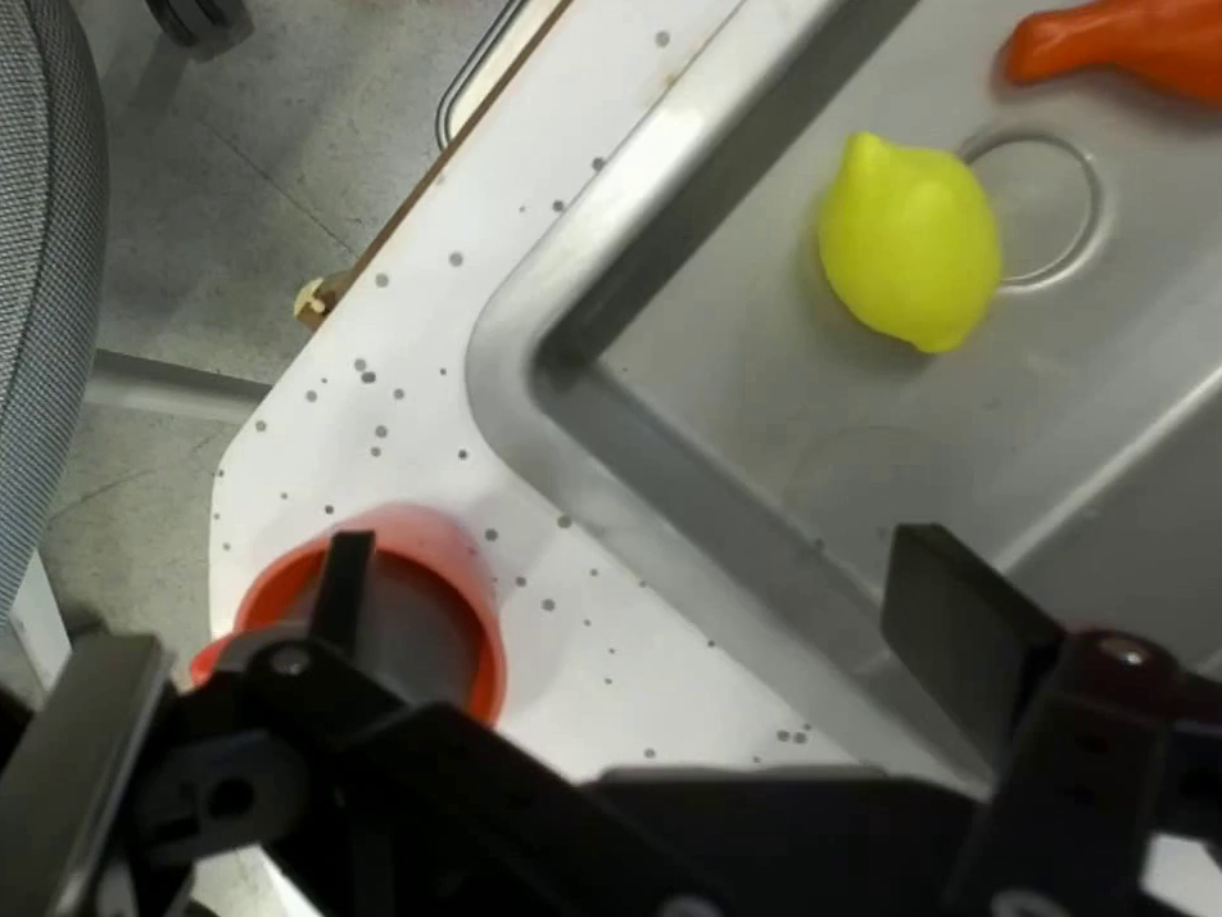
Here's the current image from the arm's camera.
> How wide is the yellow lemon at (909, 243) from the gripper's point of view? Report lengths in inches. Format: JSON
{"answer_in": 2}
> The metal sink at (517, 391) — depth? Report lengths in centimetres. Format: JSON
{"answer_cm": 21}
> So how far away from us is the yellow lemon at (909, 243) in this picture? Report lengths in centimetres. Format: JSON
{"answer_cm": 23}
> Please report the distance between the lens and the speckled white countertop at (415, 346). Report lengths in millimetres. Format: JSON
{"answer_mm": 218}
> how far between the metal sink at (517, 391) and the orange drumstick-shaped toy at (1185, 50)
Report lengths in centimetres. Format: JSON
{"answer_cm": 18}
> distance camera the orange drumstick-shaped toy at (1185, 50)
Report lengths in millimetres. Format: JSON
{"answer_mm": 220}
